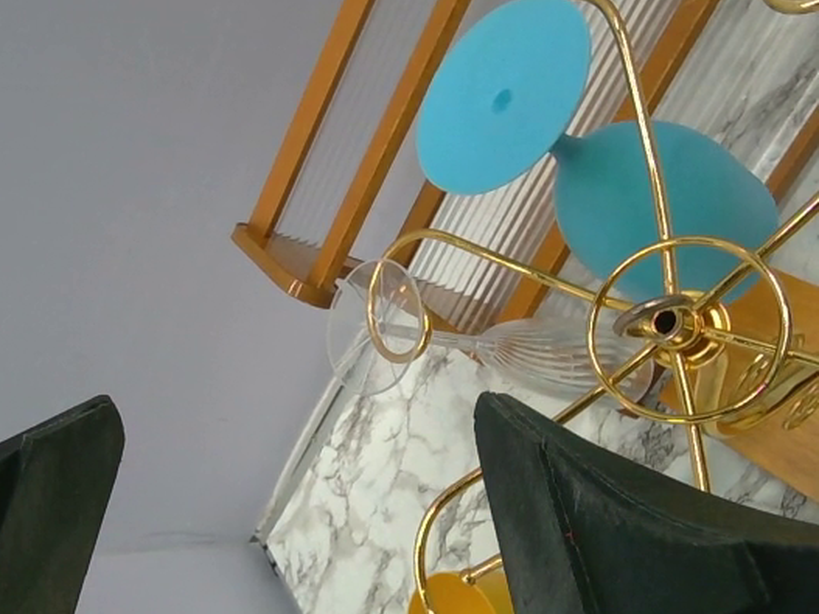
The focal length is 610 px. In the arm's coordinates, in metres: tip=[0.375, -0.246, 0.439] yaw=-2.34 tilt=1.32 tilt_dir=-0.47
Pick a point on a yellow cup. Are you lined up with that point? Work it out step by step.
Yellow cup: at (479, 613)
Where the gripper would land, going straight down: (770, 477)
Error right in the image ≈ -0.160 m
Error up in the image ≈ -0.087 m
Image right, in the arm's axes = (cos(yaw), sin(yaw)) = (cos(-2.34), sin(-2.34)) = (-0.696, -0.718)
Image up, in the arm's axes = (-sin(yaw), cos(yaw)) = (0.718, -0.696)
Move = error right × image right + error up × image up = -0.160 × (-0.696, -0.718) + (-0.087) × (0.718, -0.696) = (0.049, 0.175) m
Goal = tip + move = (0.375, -0.246) + (0.049, 0.175) = (0.424, -0.071) m
Length of the move = √(0.049² + 0.175²) = 0.182 m
Lined up (within 0.02 m)? 0.182 ≥ 0.02, so no
